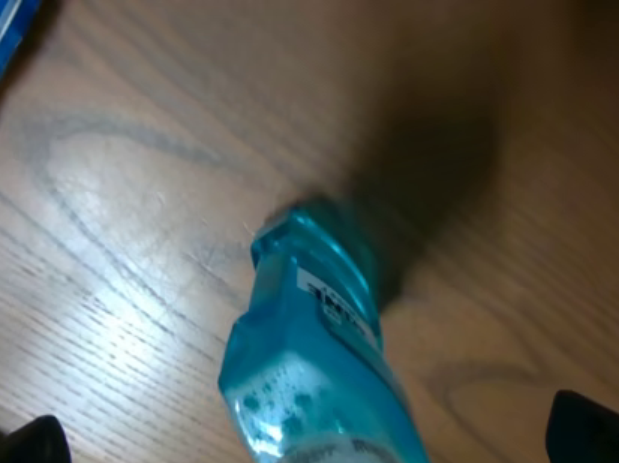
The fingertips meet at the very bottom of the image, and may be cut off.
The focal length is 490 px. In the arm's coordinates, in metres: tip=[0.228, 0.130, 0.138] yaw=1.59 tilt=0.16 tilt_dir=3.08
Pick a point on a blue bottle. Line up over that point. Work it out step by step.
Blue bottle: at (312, 391)
Where the gripper would land: (290, 408)
Gap right in the picture ≈ 0.005 m
Gap up in the picture ≈ 0.003 m
Picture right, in the arm's axes = (cos(yaw), sin(yaw)) = (cos(1.59), sin(1.59)) = (-0.019, 1.000)
Picture up, in the arm's axes = (-sin(yaw), cos(yaw)) = (-1.000, -0.019)
Move = gap right × picture right + gap up × picture up = 0.005 × (-0.019, 1.000) + 0.003 × (-1.000, -0.019) = (-0.003, 0.005) m
New position = tip + move = (0.228, 0.130) + (-0.003, 0.005) = (0.225, 0.135) m
Distance to move = √((-0.003)² + 0.005²) = 0.006 m
Lined up to begin with (within 0.02 m)? 0.006 < 0.02, so yes
